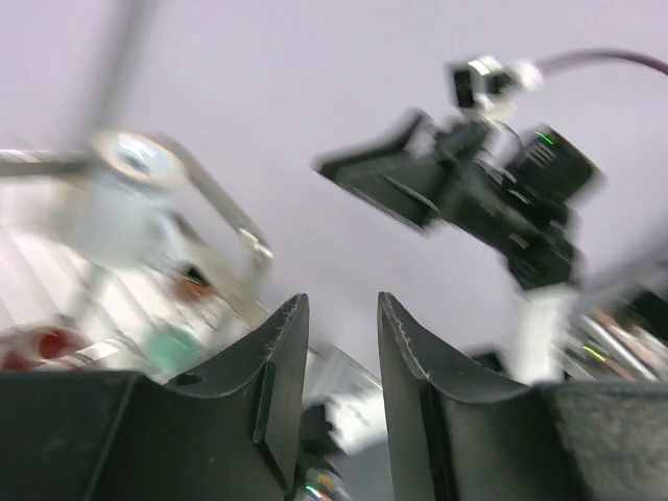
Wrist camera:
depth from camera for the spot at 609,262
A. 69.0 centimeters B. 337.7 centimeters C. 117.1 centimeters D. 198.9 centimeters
A. 69.0 centimeters
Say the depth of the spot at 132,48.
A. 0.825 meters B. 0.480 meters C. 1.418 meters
A. 0.825 meters
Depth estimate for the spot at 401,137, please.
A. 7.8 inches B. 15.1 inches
B. 15.1 inches
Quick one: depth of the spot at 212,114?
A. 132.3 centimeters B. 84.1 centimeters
B. 84.1 centimeters
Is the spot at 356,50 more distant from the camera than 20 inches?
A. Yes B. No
A. Yes
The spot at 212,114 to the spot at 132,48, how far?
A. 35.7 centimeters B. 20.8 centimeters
B. 20.8 centimeters
